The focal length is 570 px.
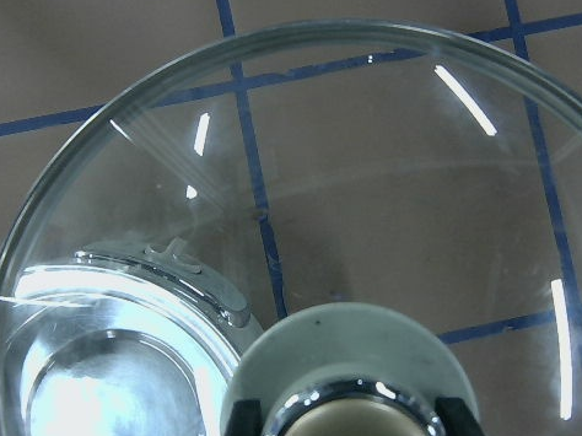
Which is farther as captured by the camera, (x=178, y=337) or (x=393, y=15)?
(x=393, y=15)

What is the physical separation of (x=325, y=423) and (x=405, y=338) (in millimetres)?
36

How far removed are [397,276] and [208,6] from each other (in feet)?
0.89

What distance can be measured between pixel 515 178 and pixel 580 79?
0.332 feet

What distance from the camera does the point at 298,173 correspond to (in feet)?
1.52

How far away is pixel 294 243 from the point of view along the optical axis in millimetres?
461

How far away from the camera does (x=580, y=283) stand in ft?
1.50

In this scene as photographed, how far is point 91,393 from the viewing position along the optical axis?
0.33 metres

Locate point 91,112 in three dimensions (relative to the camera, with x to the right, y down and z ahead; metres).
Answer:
(-0.162, -0.086, 0.466)

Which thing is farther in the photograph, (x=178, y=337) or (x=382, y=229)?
(x=382, y=229)

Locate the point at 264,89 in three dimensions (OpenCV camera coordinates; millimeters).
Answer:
(-21, -105, 463)

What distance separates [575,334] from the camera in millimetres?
458

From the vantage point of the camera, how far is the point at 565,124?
0.19 metres

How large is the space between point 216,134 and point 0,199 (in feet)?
0.60

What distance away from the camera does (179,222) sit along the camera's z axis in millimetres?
431

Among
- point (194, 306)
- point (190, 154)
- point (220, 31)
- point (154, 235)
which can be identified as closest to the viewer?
point (194, 306)

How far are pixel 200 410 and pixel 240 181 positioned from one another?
190 mm

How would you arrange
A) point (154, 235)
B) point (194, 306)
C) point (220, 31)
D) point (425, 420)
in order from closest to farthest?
point (425, 420) → point (194, 306) → point (154, 235) → point (220, 31)

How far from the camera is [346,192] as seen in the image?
1.517 ft

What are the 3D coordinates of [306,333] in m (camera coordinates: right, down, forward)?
(0.004, 0.031, 0.154)

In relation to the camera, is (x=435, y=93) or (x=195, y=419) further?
(x=435, y=93)

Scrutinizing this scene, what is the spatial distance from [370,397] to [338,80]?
367 mm

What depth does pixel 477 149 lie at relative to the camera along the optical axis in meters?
0.46
